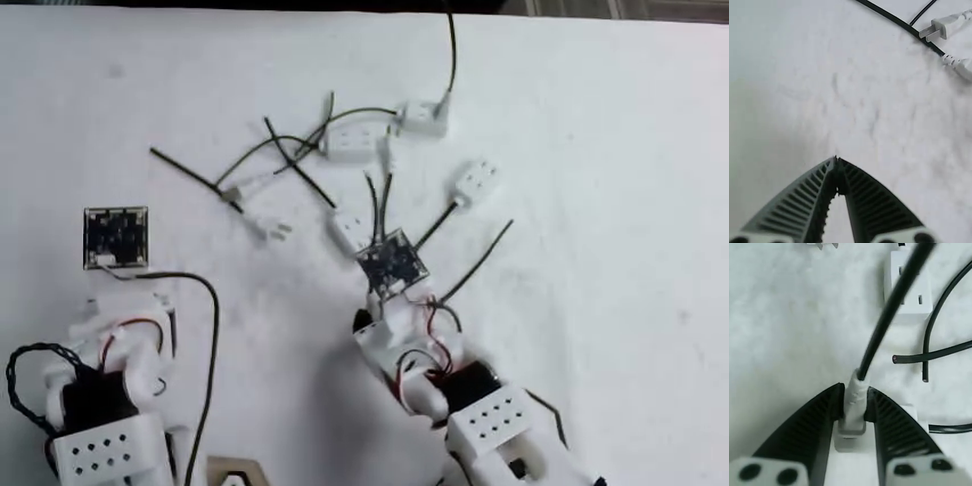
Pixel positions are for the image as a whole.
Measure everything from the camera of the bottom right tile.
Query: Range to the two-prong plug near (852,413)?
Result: 128 millimetres.
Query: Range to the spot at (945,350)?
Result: 155 millimetres.
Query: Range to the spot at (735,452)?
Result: 154 millimetres.
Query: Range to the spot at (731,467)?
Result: 75 millimetres.
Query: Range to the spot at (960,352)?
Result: 162 millimetres.
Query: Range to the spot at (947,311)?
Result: 167 millimetres.
